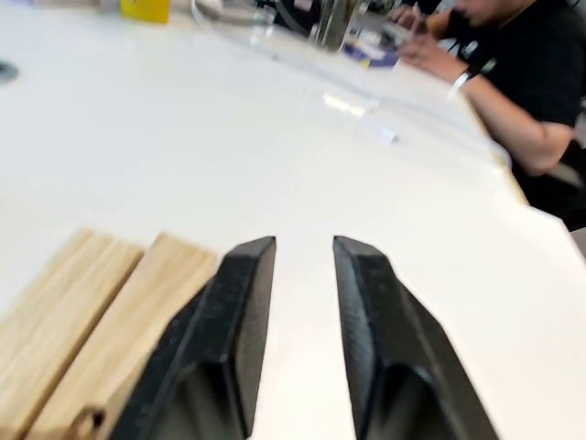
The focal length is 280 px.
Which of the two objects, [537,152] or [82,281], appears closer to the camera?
[82,281]

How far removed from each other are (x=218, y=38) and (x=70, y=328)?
1.474 feet

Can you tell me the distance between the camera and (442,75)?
25.37 inches

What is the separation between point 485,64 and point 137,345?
903mm

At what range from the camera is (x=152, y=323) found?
0.131 m

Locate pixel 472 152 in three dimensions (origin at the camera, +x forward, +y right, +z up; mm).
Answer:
(428, 268, 124)

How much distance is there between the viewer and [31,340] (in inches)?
4.56

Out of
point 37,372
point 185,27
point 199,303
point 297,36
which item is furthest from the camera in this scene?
point 297,36

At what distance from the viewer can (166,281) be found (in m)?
0.145

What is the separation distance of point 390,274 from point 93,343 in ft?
0.416

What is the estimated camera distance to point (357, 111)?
402mm

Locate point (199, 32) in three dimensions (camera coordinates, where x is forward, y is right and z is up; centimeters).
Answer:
(41.5, -14.7, 29.9)

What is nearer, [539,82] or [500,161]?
[500,161]

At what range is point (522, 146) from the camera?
0.561m

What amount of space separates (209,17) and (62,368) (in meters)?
0.553

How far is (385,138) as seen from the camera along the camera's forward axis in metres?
0.371

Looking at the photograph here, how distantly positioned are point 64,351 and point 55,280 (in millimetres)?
38

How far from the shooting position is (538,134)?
21.52 inches

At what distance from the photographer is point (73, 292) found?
0.132m

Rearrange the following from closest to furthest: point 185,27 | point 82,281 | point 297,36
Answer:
point 82,281 → point 185,27 → point 297,36

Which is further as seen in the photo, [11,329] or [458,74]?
[458,74]

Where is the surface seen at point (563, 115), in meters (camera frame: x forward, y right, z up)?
(0.549, 0.533, 0.235)
